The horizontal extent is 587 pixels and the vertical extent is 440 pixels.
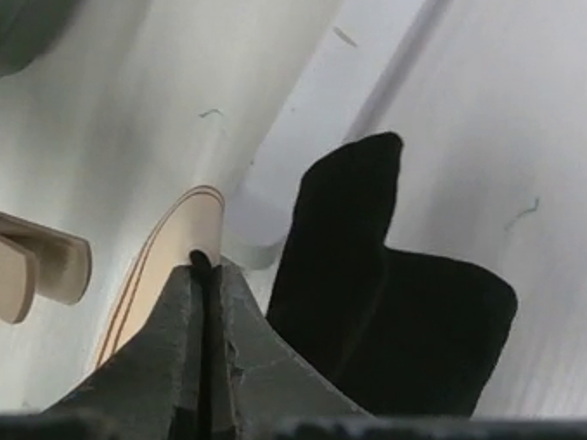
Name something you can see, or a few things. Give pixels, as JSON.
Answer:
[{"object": "black cloth", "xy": [385, 288]}, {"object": "waistband", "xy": [177, 245]}]

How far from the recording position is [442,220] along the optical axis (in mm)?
306

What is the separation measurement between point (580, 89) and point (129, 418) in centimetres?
26.6

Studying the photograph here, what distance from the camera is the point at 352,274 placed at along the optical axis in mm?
198

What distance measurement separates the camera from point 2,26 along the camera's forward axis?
28.5 centimetres

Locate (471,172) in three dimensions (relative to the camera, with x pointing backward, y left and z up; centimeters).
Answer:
(-30.5, -6.9, 1.9)

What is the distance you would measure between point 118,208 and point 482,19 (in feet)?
0.575

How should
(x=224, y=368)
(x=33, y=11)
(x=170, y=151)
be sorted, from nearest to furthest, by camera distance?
(x=224, y=368), (x=33, y=11), (x=170, y=151)

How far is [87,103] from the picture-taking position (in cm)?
34.3

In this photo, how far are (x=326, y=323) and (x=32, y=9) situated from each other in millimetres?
192

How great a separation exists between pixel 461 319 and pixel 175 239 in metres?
0.161

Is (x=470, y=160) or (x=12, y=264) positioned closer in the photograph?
(x=12, y=264)

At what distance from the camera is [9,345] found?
34.4 cm

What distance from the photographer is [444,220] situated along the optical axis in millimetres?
306

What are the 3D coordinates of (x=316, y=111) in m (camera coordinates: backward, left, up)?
(-0.300, -0.008, 0.043)

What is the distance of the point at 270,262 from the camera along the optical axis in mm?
300

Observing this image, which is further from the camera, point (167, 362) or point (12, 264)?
point (12, 264)

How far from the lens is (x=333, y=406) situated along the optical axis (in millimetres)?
83
